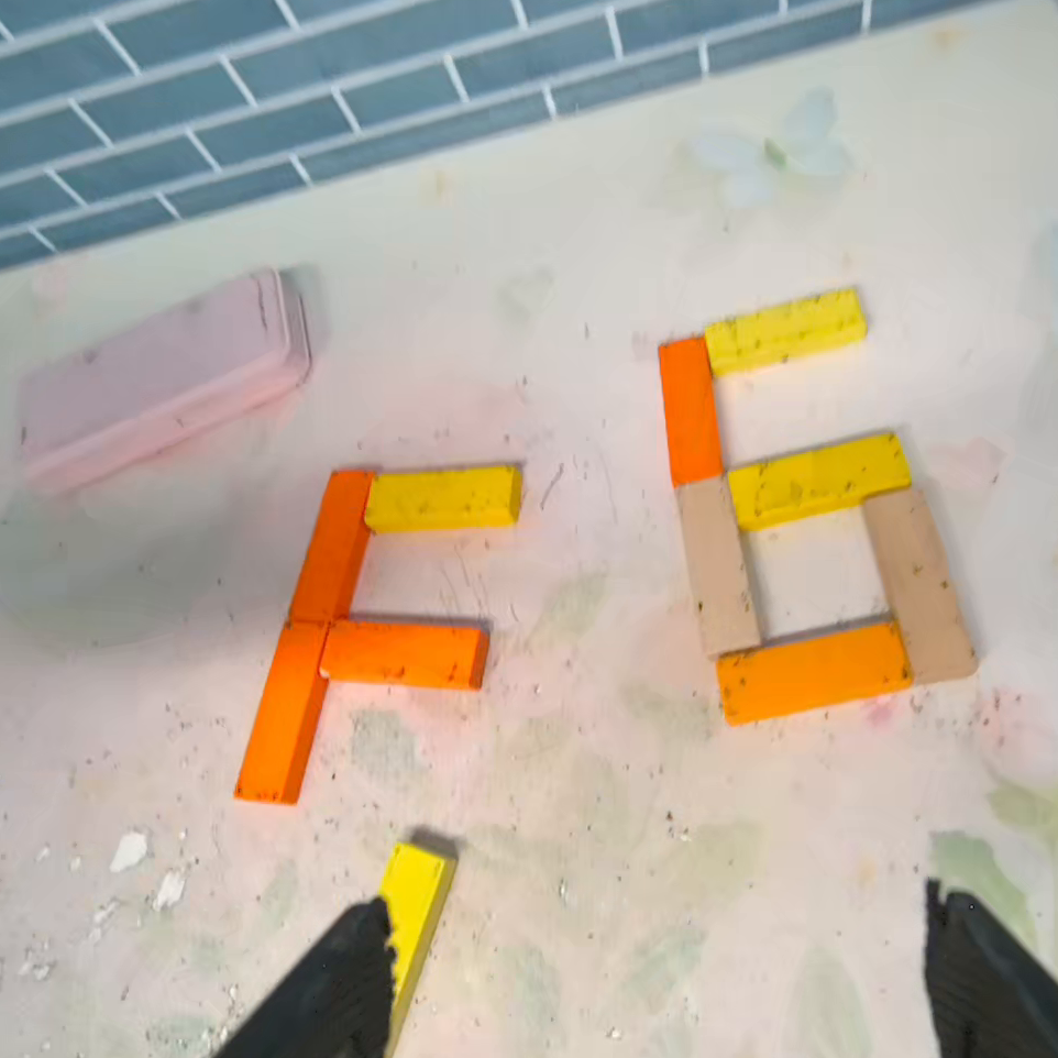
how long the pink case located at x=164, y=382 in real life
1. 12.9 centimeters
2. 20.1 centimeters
2.
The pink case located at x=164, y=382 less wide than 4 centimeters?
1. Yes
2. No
2.
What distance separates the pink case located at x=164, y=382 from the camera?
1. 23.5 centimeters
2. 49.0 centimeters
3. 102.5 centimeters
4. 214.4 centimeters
2.
